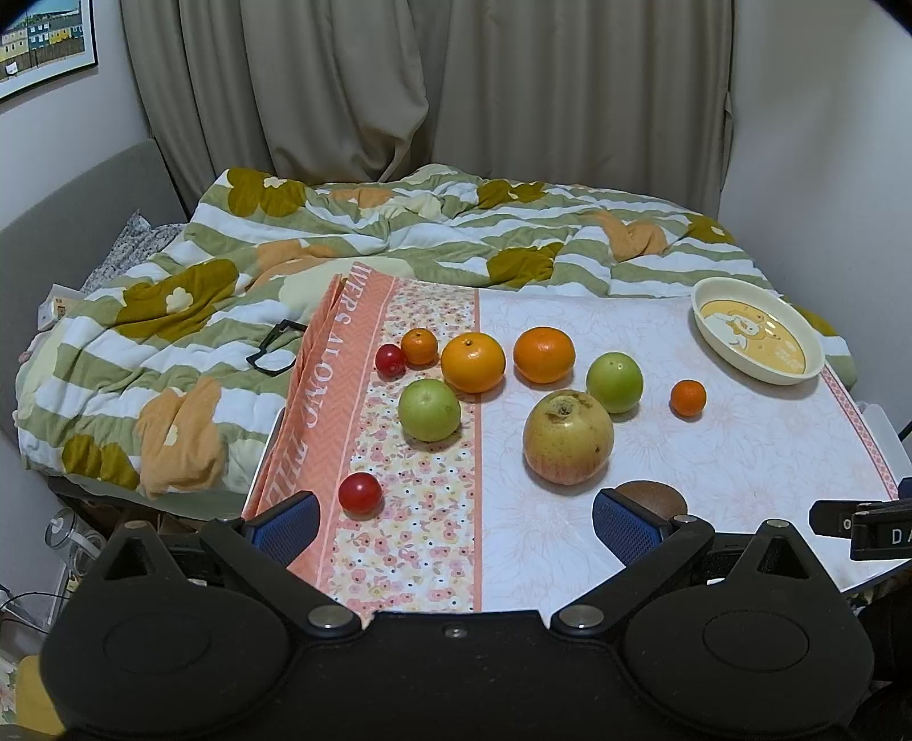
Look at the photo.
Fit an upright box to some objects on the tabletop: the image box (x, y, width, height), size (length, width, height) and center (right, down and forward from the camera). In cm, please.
green apple: [523, 389, 91, 96]; [6.3, 5.6, 5.9]; [8.3, 5.9, 31.2] cm
red cherry tomato: [338, 472, 44, 43]; [3.0, 2.4, 2.4]; [-7.1, 9.5, 30.6] cm
green apple: [398, 378, 63, 64]; [4.6, 3.5, 4.6]; [-2.1, 3.7, 34.9] cm
orange fruit: [513, 327, 63, 57]; [5.7, 3.9, 4.1]; [8.3, -1.0, 39.8] cm
red cherry tomato: [375, 344, 31, 34]; [2.8, 2.1, 2.5]; [-6.3, -0.6, 41.3] cm

